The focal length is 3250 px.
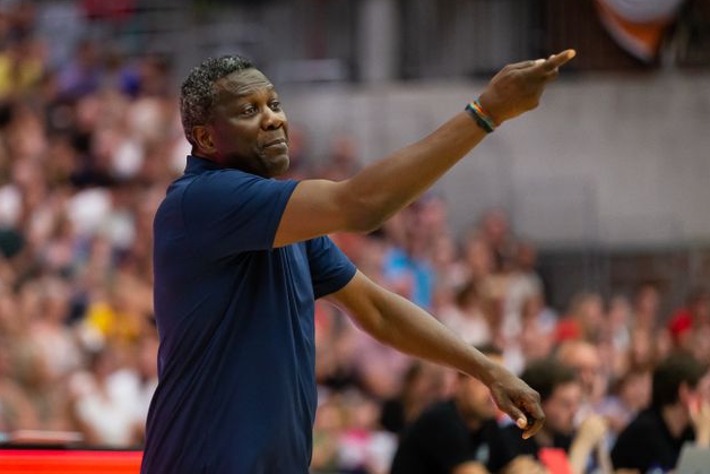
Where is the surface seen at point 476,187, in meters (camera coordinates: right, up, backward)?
(1.15, 0.47, -30.87)

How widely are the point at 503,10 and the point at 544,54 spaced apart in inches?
27.5

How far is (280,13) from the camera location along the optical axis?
32.4 m

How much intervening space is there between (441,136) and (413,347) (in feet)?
6.42

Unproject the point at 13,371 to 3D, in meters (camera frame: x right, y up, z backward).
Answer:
(-2.32, -0.91, -22.06)

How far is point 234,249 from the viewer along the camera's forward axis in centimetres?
844

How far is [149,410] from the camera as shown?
8906mm

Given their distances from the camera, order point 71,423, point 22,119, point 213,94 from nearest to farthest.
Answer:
point 213,94, point 71,423, point 22,119

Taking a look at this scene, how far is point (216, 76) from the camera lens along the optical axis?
892 centimetres

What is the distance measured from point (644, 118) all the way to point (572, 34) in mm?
1147

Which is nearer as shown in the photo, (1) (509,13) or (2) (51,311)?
(2) (51,311)

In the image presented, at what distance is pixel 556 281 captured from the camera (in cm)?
2956

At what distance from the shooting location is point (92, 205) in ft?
88.7

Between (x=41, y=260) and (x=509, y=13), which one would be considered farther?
(x=509, y=13)

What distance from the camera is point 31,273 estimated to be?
80.8 feet

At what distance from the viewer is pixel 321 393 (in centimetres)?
2430

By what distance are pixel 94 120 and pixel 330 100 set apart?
11.6ft

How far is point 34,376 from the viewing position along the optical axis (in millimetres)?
22188

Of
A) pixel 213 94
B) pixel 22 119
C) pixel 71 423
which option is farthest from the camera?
pixel 22 119

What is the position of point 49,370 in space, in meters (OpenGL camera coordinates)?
(-2.10, -0.92, -22.31)

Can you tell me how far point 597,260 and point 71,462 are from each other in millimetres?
19315

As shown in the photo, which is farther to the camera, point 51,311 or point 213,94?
point 51,311

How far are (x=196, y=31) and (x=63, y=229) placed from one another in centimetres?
700
